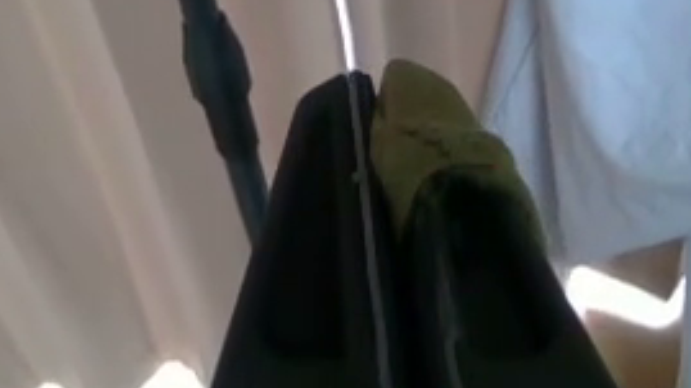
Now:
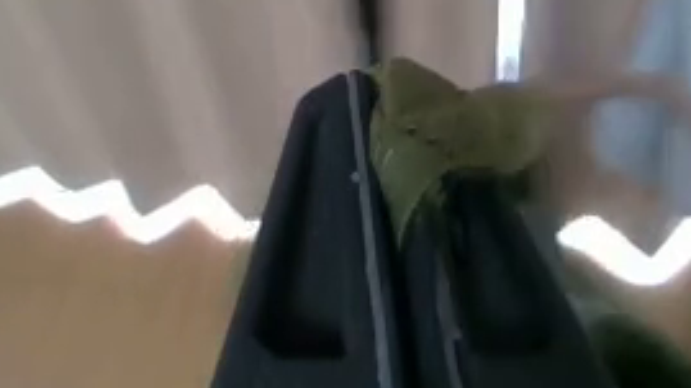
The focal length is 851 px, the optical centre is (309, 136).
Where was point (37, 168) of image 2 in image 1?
out of view
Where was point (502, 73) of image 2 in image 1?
hidden
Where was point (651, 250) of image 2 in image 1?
hidden
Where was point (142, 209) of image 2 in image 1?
out of view
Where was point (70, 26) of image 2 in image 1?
out of view
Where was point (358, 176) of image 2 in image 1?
on the gripper
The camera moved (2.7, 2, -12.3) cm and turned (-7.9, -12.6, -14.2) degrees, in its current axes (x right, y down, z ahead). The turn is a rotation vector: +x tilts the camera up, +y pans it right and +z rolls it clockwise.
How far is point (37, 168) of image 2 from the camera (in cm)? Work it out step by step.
Same point in image 1: out of view, so can't triangulate
Depth ≈ 150.7 cm
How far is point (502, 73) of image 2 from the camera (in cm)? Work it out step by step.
Same point in image 1: hidden, so can't triangulate
Depth ≈ 103.0 cm
